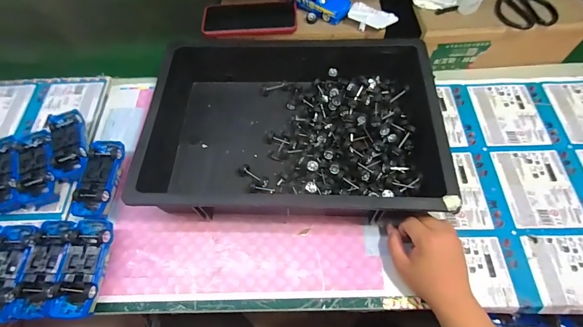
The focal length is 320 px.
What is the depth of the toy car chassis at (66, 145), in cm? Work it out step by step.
Edge pixels: (63, 112), (73, 181)
Physical size ≈ 12.0 cm
Size in the image = √((73 − 63)² + (181 − 112)²) = 70 px
Depth = focal length × physical size ÷ size in the image = 320 × 12.0 ÷ 70 = 54.9 cm
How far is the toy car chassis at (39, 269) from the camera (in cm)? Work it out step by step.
Edge pixels: (58, 221), (27, 318)
Physical size ≈ 14.4 cm
Size in the image = √((58 − 27)² + (318 − 221)²) = 102 px
Depth = focal length × physical size ÷ size in the image = 320 × 14.4 ÷ 102 = 45.2 cm
